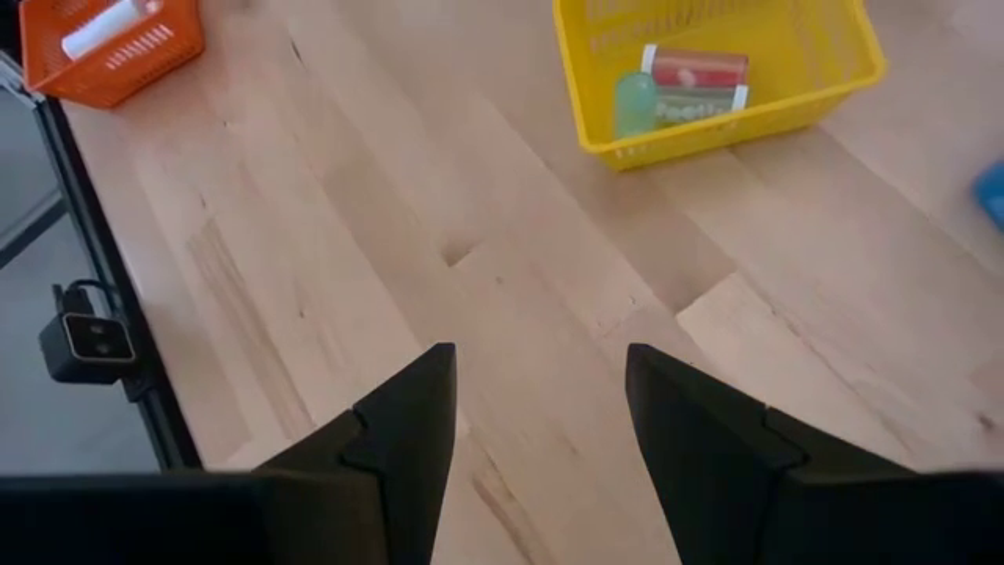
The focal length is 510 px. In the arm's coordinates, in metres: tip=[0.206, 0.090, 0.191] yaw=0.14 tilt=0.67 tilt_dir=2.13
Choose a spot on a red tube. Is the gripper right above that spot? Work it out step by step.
Red tube: at (700, 69)
Where the gripper would land: (623, 391)
Error right in the image ≈ 0.057 m
Error up in the image ≈ 0.193 m
Image right, in the arm's axes = (cos(yaw), sin(yaw)) = (cos(0.14), sin(0.14)) = (0.990, 0.140)
Image up, in the arm's axes = (-sin(yaw), cos(yaw)) = (-0.140, 0.990)
Move = error right × image right + error up × image up = 0.057 × (0.990, 0.140) + 0.193 × (-0.140, 0.990) = (0.029, 0.199) m
Target = tip + move = (0.206, 0.090) + (0.029, 0.199) = (0.235, 0.289) m
Length of the move = √(0.029² + 0.199²) = 0.201 m
Lined up (within 0.02 m)? 0.201 ≥ 0.02, so no
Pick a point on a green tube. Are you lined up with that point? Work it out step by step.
Green tube: at (634, 104)
Where the gripper would land: (623, 391)
Error right in the image ≈ 0.017 m
Error up in the image ≈ 0.164 m
Image right, in the arm's axes = (cos(yaw), sin(yaw)) = (cos(0.14), sin(0.14)) = (0.990, 0.140)
Image up, in the arm's axes = (-sin(yaw), cos(yaw)) = (-0.140, 0.990)
Move = error right × image right + error up × image up = 0.017 × (0.990, 0.140) + 0.164 × (-0.140, 0.990) = (-0.006, 0.165) m
Target = tip + move = (0.206, 0.090) + (-0.006, 0.165) = (0.200, 0.255) m
Length of the move = √((-0.006)² + 0.165²) = 0.165 m
Lined up (within 0.02 m)? 0.165 ≥ 0.02, so no
